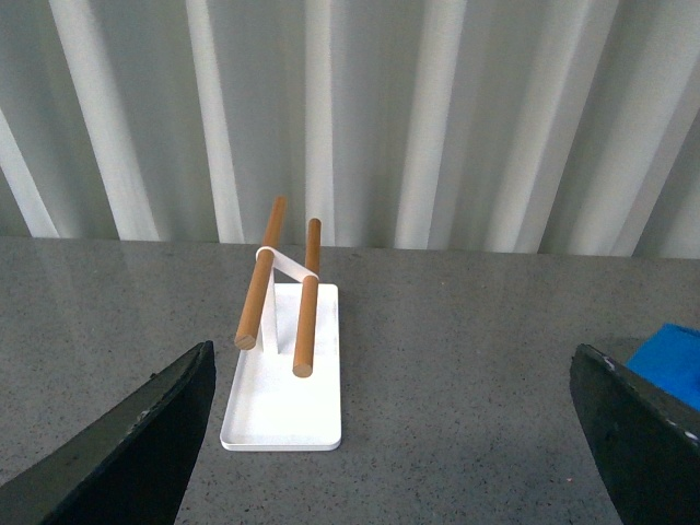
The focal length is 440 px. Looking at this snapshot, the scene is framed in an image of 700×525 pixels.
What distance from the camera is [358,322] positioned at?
545 mm

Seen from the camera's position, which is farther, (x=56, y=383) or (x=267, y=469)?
(x=56, y=383)

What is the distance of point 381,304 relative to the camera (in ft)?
1.89

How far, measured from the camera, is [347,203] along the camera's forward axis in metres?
0.66

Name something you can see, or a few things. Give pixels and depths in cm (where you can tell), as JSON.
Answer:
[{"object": "desktop", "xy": [459, 383], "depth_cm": 46.3}, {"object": "towel", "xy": [673, 362]}]

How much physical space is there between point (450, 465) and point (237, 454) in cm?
18.6

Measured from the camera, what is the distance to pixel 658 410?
74 mm

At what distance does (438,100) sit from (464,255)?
248 millimetres

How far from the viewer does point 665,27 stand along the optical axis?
53.7 centimetres

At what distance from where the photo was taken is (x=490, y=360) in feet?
1.62

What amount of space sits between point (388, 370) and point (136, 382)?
262 millimetres

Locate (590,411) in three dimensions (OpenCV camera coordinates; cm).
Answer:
(5.1, 3.0, 9.1)

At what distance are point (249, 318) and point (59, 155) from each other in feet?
1.73

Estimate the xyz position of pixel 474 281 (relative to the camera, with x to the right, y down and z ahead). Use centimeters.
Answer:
(18.1, 1.8, 63.8)

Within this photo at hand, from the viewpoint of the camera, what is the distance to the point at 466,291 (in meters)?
0.61

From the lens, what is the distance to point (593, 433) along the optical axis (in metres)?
0.09

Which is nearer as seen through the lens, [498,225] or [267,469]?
[267,469]

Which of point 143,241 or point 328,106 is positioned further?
point 143,241
